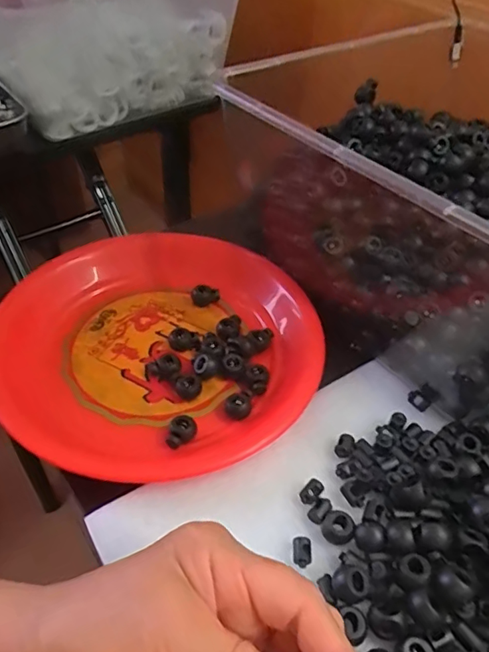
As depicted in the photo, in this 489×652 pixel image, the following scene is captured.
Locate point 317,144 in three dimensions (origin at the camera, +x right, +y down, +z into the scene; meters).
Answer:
(0.041, -0.102, 0.306)

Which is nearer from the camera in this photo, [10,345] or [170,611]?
[170,611]

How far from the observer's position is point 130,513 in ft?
0.967

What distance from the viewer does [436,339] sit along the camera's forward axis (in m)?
0.343

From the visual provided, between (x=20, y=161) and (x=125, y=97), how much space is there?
15.1 centimetres

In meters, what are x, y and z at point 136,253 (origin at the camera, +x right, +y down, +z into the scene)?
(-0.089, -0.059, 0.433)

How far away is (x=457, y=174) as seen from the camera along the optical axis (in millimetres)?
385

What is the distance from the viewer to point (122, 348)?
0.384 meters

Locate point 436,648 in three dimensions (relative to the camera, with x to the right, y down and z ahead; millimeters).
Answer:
(89, 150, 243)

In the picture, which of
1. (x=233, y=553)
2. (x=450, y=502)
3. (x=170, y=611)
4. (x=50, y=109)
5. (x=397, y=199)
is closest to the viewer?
(x=170, y=611)

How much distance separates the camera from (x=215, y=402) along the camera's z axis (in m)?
0.354

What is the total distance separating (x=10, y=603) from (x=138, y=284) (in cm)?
27.4

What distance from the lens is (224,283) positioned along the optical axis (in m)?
0.445

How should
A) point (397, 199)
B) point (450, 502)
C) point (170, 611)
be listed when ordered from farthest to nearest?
point (397, 199) > point (450, 502) > point (170, 611)

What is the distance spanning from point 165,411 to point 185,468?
60 millimetres

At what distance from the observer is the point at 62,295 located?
410mm

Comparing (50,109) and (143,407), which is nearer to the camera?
(143,407)

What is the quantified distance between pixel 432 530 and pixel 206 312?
0.228 metres

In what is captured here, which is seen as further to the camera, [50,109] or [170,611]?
[50,109]

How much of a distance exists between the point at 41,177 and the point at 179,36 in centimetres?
24.0

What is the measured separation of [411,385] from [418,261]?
84 millimetres

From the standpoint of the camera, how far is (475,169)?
387mm

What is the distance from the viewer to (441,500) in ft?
0.967
